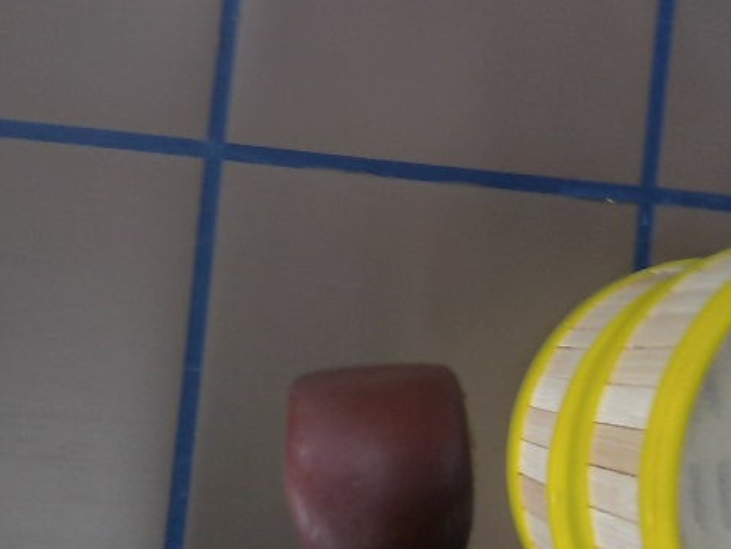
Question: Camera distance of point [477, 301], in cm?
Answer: 39.1

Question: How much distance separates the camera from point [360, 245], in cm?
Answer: 38.5

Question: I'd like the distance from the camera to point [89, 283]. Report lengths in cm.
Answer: 36.4

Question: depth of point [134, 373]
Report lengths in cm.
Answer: 36.3

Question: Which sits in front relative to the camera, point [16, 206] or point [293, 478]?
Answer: point [293, 478]

